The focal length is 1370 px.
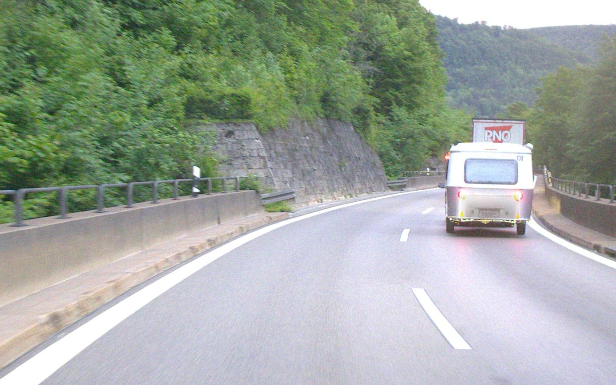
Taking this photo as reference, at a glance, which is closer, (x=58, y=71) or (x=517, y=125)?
(x=58, y=71)

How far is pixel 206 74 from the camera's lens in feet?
161

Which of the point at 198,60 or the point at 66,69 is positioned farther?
the point at 198,60

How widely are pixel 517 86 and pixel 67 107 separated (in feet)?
112

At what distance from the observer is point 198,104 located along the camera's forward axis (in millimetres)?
45919

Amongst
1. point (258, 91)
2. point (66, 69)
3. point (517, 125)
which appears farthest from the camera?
point (517, 125)

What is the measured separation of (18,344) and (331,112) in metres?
53.7

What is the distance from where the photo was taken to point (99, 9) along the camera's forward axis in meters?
43.2

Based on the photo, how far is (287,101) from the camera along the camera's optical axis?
168 ft

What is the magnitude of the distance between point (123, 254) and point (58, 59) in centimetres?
1897

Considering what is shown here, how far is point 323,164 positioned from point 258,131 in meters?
11.0

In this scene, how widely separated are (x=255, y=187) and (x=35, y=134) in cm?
914

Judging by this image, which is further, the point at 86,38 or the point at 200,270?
the point at 86,38

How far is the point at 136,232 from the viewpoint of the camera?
20.8 meters

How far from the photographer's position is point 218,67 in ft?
164

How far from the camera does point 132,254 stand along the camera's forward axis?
2033 cm

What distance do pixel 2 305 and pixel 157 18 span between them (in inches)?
1414

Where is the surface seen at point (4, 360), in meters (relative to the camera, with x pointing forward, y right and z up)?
(9.89, -2.21, -1.21)

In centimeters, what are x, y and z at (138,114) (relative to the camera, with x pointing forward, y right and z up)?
(3534, -440, 201)

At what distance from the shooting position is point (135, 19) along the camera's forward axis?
46889mm

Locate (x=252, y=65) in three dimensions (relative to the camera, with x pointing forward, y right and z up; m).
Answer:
(50.34, -2.06, 4.64)

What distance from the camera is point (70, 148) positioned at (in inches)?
1200

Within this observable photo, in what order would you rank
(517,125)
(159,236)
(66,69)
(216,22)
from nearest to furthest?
(159,236), (66,69), (216,22), (517,125)
